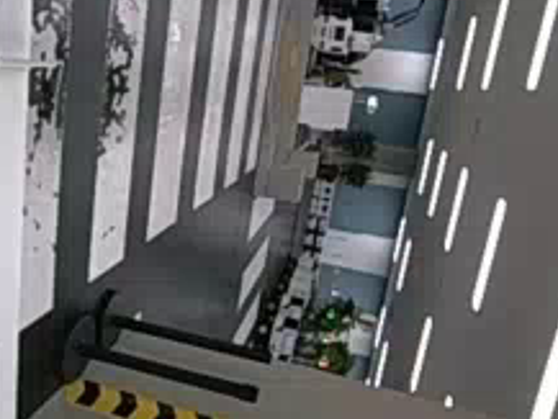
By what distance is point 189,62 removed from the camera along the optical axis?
3.45m

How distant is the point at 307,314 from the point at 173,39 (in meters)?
8.63

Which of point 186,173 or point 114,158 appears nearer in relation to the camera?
point 114,158

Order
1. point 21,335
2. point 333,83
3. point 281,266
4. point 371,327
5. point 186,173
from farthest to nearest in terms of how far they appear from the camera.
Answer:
1. point 371,327
2. point 281,266
3. point 333,83
4. point 186,173
5. point 21,335

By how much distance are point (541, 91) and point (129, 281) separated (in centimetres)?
453.9

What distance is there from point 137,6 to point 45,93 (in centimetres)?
86.0

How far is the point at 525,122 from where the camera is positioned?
6094 millimetres

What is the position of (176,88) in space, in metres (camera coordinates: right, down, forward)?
(-0.620, -0.726, 3.283)

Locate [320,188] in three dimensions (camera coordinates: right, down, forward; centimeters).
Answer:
(96.5, -52.3, 1437.8)

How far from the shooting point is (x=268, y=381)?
9.722 ft

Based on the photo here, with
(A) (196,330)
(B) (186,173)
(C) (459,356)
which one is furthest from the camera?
(C) (459,356)

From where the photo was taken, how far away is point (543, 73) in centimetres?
577.3

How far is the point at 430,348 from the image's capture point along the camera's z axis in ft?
27.71

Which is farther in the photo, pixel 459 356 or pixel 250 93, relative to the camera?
pixel 459 356

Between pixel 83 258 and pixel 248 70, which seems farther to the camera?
pixel 248 70

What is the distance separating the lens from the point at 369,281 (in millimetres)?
14534

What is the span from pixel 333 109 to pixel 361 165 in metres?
5.37

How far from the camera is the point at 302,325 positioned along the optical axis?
10633 millimetres

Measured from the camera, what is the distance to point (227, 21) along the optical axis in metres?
4.18

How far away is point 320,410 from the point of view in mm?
2793

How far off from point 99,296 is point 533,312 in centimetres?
361.1

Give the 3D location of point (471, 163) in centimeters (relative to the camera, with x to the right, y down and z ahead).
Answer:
(263.1, -65.1, 828.6)

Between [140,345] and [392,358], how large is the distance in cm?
952.1
